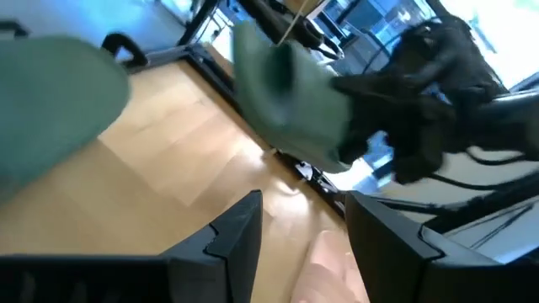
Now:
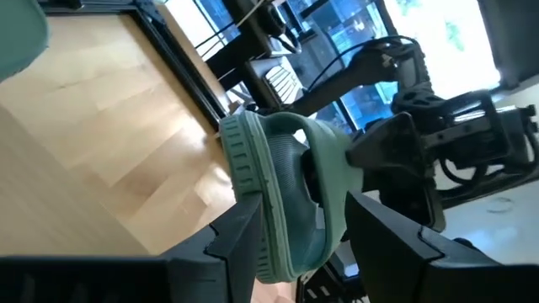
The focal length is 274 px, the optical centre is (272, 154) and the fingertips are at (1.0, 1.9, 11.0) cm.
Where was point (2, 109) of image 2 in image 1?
[110, 150]
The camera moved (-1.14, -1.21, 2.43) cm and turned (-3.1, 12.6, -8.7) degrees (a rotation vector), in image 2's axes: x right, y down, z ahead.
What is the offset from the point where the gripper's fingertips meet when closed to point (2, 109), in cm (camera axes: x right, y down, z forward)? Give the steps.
Same point in image 1: (110, 150)
Lens distortion: small, but there's too little parallax to triangulate reliably
Depth ≈ 17.2 cm
Right of the camera ≈ -17.2 cm
Down from the camera ≈ -2.9 cm
Offset = (right, down, depth) - fingertips = (-17.2, -2.9, 17.2) - (1.0, 1.9, 11.0) = (-18.2, -4.8, 6.2) cm
Between the fingers? no
